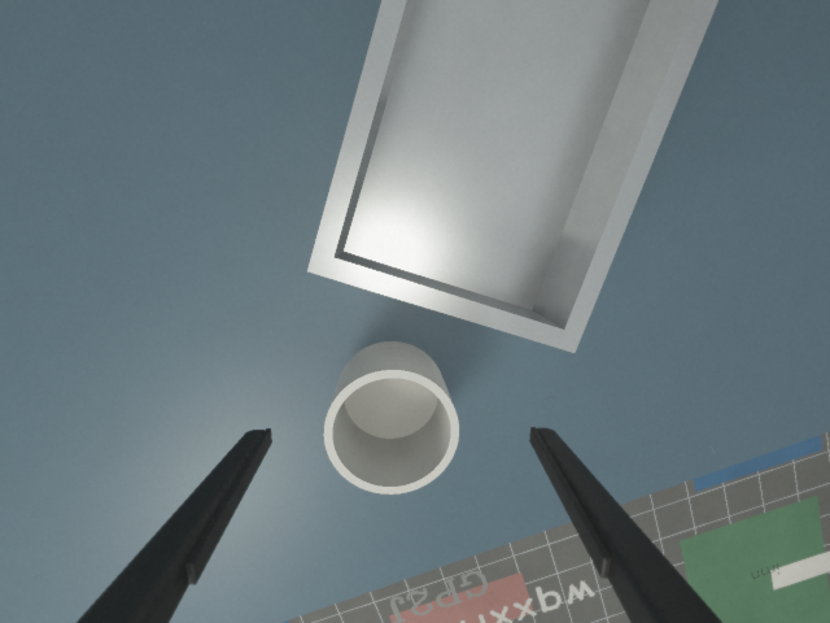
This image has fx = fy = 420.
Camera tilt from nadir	12°
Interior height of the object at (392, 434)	3.6 centimetres
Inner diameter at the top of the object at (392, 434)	4.4 centimetres
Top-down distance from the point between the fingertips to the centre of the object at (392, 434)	2.2 centimetres
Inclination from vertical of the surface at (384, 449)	1°
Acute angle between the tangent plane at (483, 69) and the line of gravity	90°
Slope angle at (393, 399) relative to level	0°
